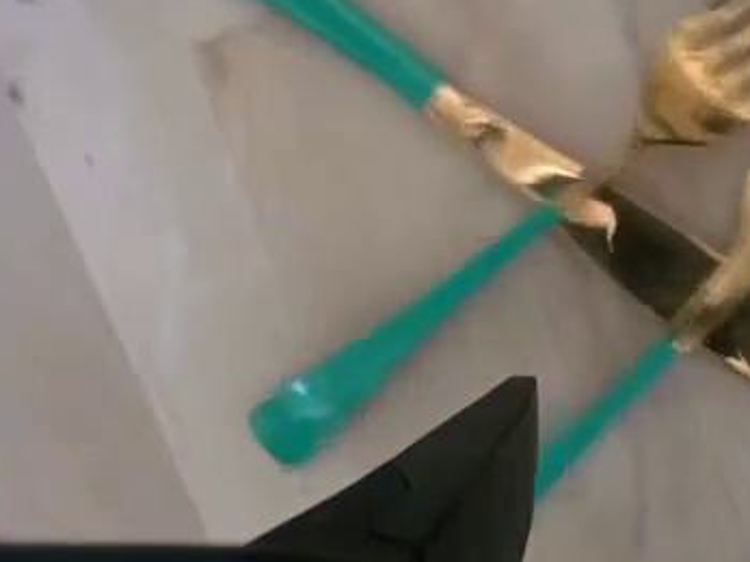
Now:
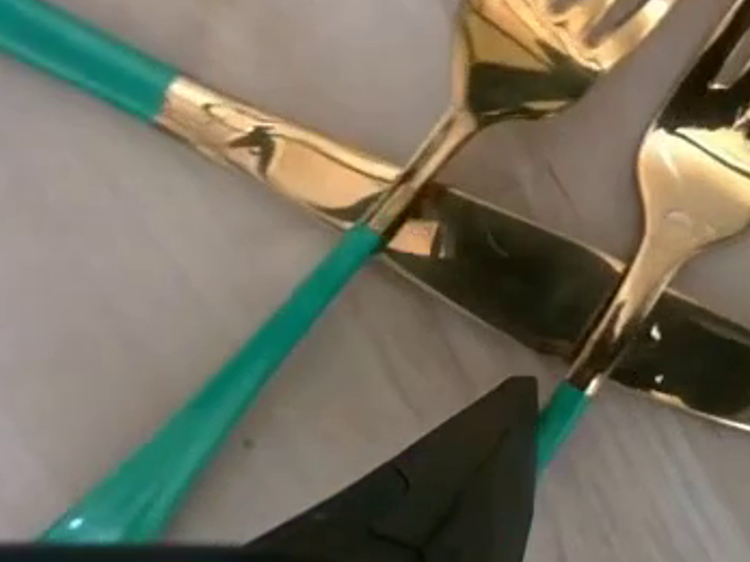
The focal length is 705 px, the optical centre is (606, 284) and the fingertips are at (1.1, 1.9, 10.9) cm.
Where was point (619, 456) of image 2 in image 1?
[698, 405]
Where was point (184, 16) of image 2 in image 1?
[454, 39]
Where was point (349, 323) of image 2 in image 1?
[526, 272]
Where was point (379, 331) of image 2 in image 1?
[546, 282]
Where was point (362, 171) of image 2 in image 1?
[558, 164]
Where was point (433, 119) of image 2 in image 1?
[617, 139]
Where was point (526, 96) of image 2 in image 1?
[685, 130]
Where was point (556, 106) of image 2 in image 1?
[709, 140]
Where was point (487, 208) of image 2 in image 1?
[636, 205]
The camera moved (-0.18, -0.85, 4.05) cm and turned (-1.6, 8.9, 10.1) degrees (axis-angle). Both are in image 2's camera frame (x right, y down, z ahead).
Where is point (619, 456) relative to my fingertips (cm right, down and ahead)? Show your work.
In image 1: (698, 405)
Lens distortion: small
Corrected for the turn = (698, 405) rotated by (1.6, -8.9, -10.1) degrees = (606, 376)
Parallax in y = 376 - 456 = -80 px
Pixels from centre = 376 - 284 = 92 px
Depth = (focal length * move down - pixels from centre * move ahead) / parallax = (705 * (-0.85) - 92 * 4.05) / (-80) = (-599.25 - 372.6) / (-80) = -971.85 / (-80) = 12.1 cm
Right of the camera = (x - centre x) * depth / focal length = (619 - 606) * 12.1 / 705 = 0.2 cm
Down from the camera = (y - centre y) * depth / focal length = (456 - 284) * 12.1 / 705 = 3.0 cm
Offset = (right, down, depth) - fingertips = (0.2, 3.0, 12.1) - (1.1, 1.9, 10.9) = (-0.9, 1.1, 1.2) cm
Between the fingers? maybe
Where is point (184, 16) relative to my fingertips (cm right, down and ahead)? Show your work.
In image 1: (454, 39)
Lens distortion: small
Corrected for the turn = (454, 39) rotated by (1.6, -8.9, -10.1) degrees = (287, 46)
Parallax in x = 287 - 184 = 103 px
Pixels from centre = 287 - 606 = -319 px
Depth = (focal length * move right - pixels from centre * move ahead) / parallax = (705 * (-0.18) - (-319) * 4.05) / 103 = (-126.9 - (-1291.95)) / 103 = 1165.05 / 103 = 11.3 cm
Right of the camera ≈ -6.9 cm
Down from the camera ≈ -4.4 cm
Offset = (right, down, depth) - fingertips = (-6.9, -4.4, 11.3) - (1.1, 1.9, 10.9) = (-8.0, -6.3, 0.4) cm
Between the fingers? no
